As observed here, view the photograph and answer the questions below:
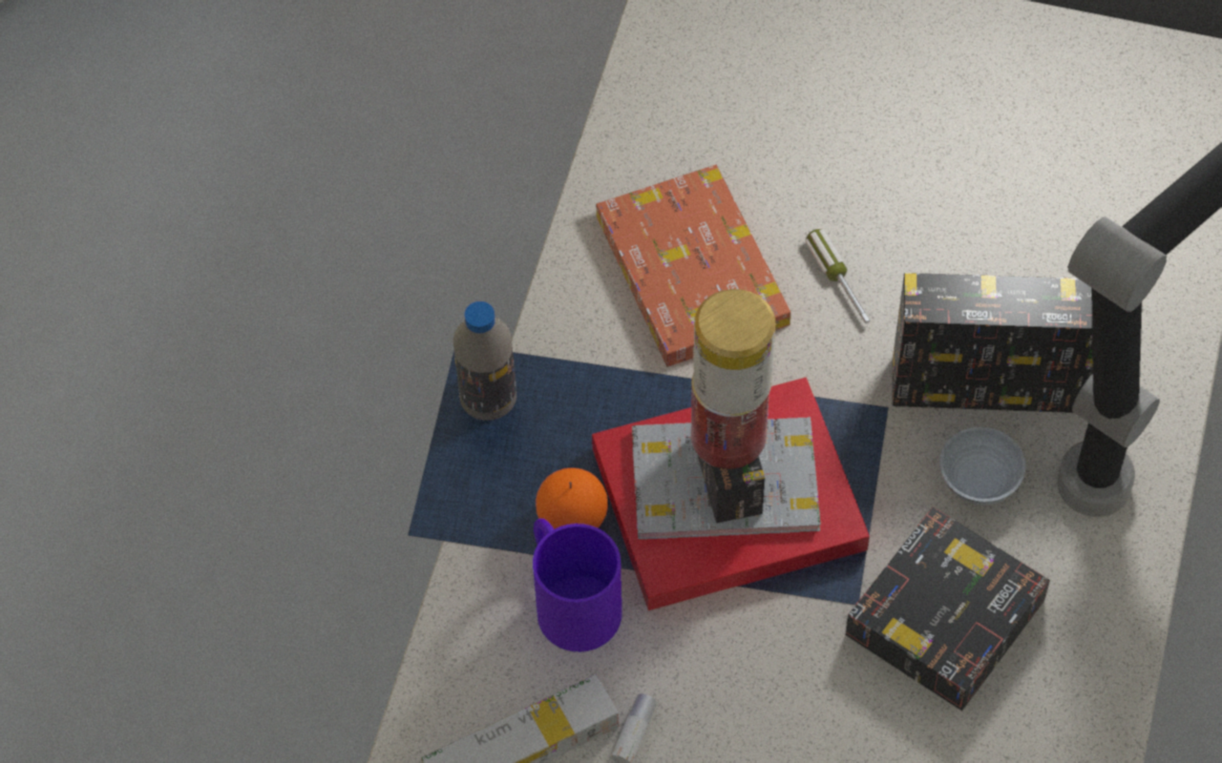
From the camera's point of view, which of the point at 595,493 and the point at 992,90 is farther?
the point at 992,90

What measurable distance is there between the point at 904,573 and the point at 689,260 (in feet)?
1.431

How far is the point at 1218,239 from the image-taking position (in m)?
2.944

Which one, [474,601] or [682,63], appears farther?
[682,63]

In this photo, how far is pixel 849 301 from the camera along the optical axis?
2.910 metres

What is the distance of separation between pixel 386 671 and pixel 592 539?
0.837 m

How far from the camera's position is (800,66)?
3074mm

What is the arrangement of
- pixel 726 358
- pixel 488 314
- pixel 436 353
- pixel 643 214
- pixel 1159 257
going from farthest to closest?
pixel 436 353 > pixel 643 214 > pixel 488 314 > pixel 726 358 > pixel 1159 257

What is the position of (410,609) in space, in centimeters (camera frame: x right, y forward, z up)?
(-25.5, 347.7, -29.0)

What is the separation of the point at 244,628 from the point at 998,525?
44.00 inches

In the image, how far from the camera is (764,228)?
9.715ft

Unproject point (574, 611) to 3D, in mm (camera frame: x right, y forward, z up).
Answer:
(-35, 2626, -221)

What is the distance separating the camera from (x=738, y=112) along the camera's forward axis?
3043 mm

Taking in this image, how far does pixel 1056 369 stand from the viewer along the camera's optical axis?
2.763 metres

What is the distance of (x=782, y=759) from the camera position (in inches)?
103.93

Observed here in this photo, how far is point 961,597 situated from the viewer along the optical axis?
2675 mm

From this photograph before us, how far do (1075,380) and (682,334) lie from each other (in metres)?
0.408
